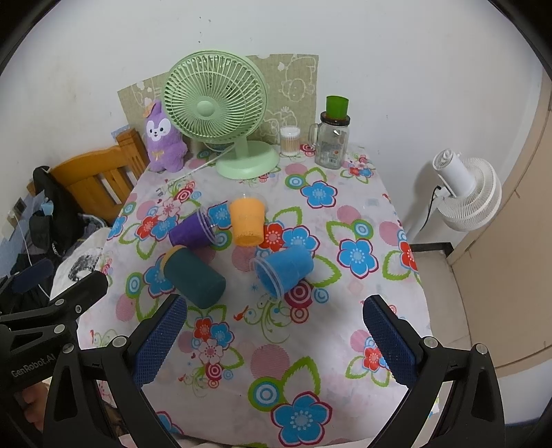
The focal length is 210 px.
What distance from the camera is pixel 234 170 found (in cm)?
51.7

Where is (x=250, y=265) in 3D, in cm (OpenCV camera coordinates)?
(-4.3, 5.3, 37.4)

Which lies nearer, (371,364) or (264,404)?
(264,404)

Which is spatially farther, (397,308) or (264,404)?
(397,308)

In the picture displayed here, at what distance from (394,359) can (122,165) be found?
0.855 meters

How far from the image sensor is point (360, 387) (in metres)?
0.238

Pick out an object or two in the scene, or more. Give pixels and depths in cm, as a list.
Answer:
- orange cup [247, 221]: 36.4 cm
- purple cup [193, 230]: 35.5 cm
- blue cup [285, 271]: 29.7 cm

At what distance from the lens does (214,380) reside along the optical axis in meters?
0.257

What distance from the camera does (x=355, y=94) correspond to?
476 mm

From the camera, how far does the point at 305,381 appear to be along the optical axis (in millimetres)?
254

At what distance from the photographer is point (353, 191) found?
477mm

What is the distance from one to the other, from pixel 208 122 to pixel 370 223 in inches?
15.30

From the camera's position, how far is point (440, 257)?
1141mm

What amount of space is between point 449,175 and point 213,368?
0.777 m

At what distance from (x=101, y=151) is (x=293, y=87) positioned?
27.43 inches

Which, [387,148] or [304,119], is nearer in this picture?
[304,119]

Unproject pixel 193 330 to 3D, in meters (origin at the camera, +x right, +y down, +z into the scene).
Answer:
(-0.132, 0.155, 0.305)

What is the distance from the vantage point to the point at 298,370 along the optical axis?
0.264 m
